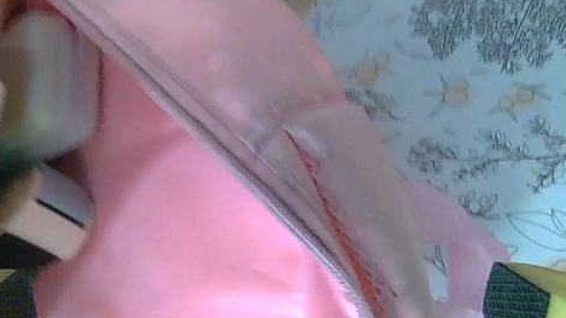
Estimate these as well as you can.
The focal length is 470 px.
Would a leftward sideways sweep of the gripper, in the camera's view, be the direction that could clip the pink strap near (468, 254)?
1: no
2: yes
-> 1
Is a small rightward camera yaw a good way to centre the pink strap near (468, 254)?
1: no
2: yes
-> 2
